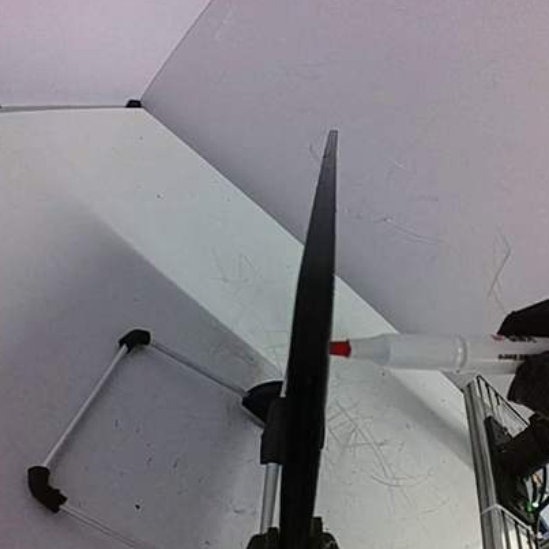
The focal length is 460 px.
How much should the claw move across and up or down to aim at the marker at (461, 354) in cm? A rough figure will do.
Answer:
right 4 centimeters, up 3 centimeters
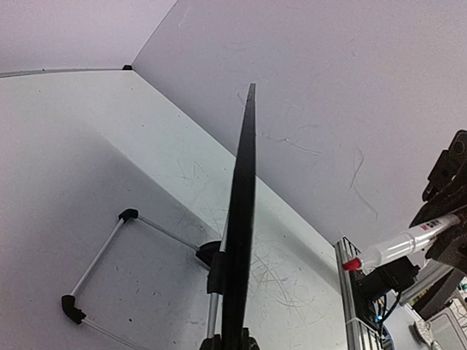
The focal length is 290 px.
How much should the claw move across and up or down to aim at the marker at (420, 236) in cm? A rough figure will do.
Answer:
right 7 centimeters, up 3 centimeters
